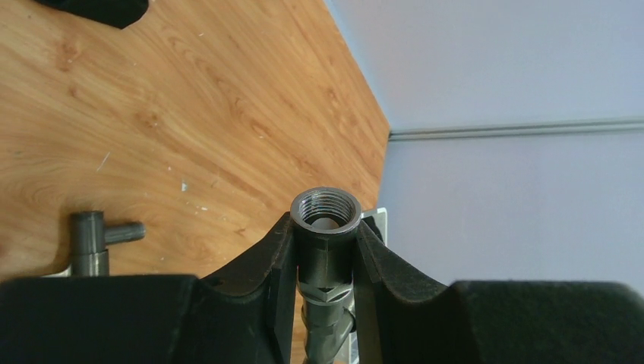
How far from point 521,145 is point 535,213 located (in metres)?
0.205

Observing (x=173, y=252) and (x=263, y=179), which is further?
(x=263, y=179)

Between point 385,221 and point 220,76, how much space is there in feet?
1.655

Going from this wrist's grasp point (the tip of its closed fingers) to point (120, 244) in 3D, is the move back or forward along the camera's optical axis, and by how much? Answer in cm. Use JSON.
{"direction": "forward", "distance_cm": 17.8}

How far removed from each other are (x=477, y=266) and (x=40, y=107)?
2.961 feet

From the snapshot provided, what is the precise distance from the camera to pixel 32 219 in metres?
0.266

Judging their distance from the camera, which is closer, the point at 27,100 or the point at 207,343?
the point at 207,343

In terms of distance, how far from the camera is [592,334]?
0.031 metres

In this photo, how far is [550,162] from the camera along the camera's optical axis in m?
0.879

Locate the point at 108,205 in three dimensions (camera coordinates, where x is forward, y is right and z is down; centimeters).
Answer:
(31.7, -21.4, 1.9)

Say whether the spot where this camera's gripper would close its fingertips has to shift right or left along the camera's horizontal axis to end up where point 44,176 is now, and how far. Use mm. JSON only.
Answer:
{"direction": "left", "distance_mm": 238}

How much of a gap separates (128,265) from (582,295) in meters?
0.388

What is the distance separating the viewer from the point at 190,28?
39.4cm

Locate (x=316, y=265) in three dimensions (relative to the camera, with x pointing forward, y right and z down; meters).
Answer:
(0.127, -0.004, 0.031)

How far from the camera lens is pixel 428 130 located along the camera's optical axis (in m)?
1.049

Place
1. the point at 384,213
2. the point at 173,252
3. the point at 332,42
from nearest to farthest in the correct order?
the point at 173,252 → the point at 332,42 → the point at 384,213

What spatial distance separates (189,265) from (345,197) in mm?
330

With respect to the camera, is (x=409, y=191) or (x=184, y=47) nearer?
(x=184, y=47)

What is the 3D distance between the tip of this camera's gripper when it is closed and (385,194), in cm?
92.1

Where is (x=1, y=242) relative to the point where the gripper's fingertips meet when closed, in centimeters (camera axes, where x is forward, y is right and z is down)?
(10.1, -25.1, 2.6)

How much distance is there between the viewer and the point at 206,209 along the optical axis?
1.385ft

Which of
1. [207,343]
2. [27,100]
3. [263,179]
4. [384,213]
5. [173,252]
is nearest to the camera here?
[207,343]

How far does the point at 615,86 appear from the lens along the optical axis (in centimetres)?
74.5

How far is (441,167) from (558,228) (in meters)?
0.340

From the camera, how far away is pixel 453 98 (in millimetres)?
890

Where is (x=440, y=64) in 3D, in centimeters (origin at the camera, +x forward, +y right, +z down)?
(79.0, 27.2, -29.2)

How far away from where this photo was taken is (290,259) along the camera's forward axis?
0.109m
